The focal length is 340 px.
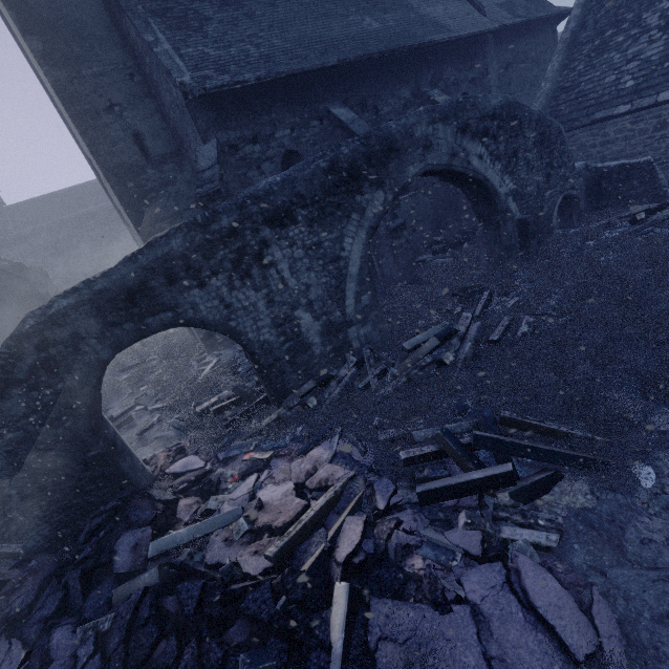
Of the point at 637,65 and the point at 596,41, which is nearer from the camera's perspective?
the point at 637,65

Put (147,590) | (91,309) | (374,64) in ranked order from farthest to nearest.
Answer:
(374,64), (91,309), (147,590)

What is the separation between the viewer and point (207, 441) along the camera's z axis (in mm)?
7314

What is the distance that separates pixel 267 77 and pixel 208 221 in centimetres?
577

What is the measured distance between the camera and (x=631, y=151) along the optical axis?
1179 centimetres

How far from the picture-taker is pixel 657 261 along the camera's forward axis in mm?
6973

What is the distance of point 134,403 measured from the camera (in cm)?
1084

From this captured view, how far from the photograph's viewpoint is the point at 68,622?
14.4ft

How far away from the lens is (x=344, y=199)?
7008mm

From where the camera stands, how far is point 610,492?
390 centimetres

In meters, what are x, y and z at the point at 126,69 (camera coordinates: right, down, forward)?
(-6.09, -7.74, 9.81)

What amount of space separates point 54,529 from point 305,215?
7245 millimetres

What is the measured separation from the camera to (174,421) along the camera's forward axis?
863 cm

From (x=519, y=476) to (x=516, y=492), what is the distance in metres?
0.50

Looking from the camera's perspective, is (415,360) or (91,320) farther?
(415,360)

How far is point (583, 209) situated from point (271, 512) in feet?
42.1

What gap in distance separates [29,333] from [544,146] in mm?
12618

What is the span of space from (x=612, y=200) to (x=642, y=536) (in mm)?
11352

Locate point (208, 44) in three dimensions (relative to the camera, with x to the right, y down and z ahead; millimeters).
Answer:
(-3521, -8066, 9335)

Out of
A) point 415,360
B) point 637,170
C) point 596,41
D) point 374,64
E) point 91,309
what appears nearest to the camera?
point 91,309

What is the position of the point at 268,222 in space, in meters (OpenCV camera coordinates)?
(-1.25, -2.12, 6.36)

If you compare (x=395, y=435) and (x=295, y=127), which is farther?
(x=295, y=127)

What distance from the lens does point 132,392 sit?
468 inches
